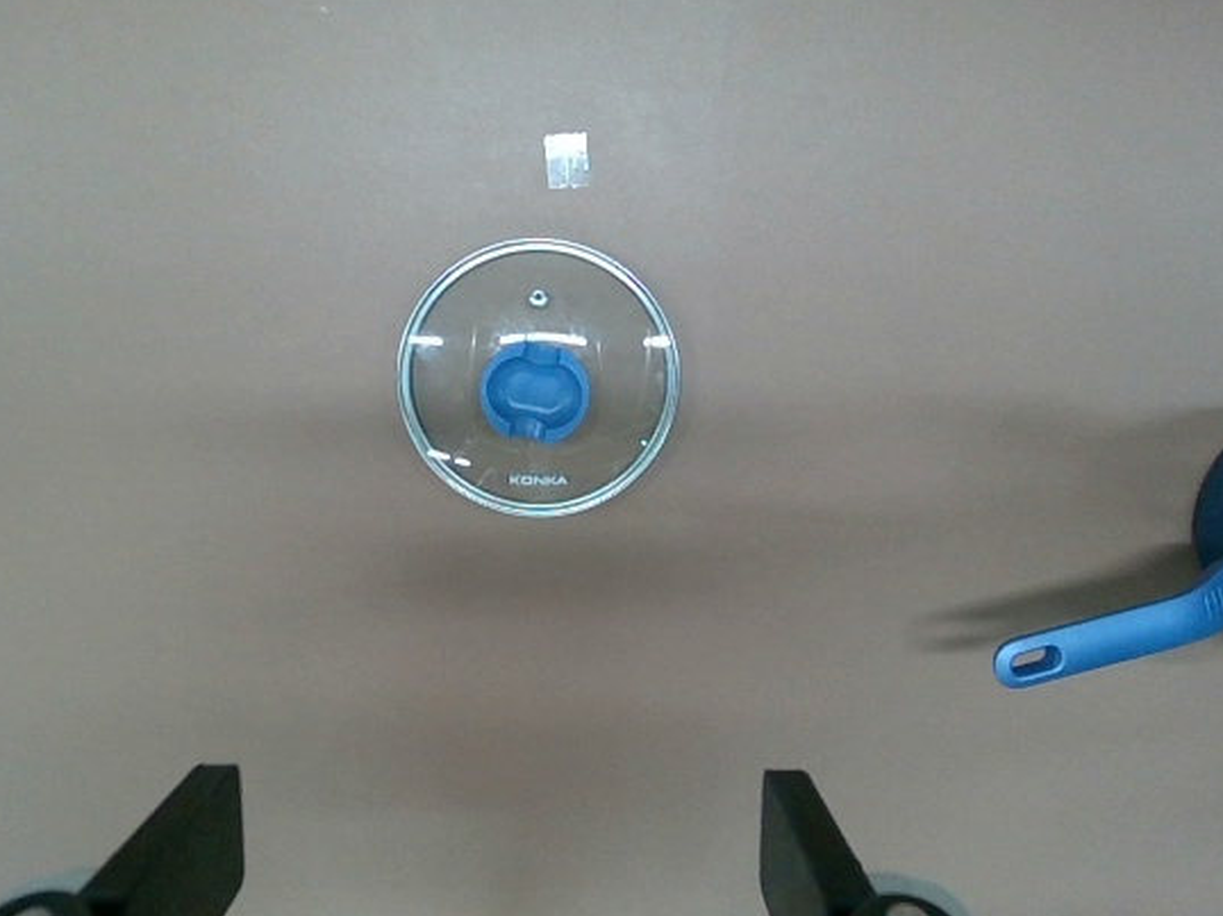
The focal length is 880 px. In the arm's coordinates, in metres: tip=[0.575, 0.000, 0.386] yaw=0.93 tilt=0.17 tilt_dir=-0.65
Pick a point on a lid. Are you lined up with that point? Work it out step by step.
Lid: pixel (537, 376)
Going straight down, the gripper lands at: (543, 412)
Offset right in the picture ≈ -0.004 m
Offset up in the picture ≈ 0.020 m
Picture right, in the arm's axes = (cos(yaw), sin(yaw)) = (cos(0.93), sin(0.93)) = (0.598, 0.802)
Picture up, in the arm's axes = (-sin(yaw), cos(yaw)) = (-0.802, 0.598)
Move = offset right × picture right + offset up × picture up = -0.004 × (0.598, 0.802) + 0.020 × (-0.802, 0.598) = (-0.018, 0.009) m
Target = tip + move = (0.575, 0.000) + (-0.018, 0.009) = (0.557, 0.009) m
Length of the move = √((-0.018)² + 0.009²) = 0.02012 m
Lined up (within 0.02 m)? 0.02012 ≥ 0.02, so no
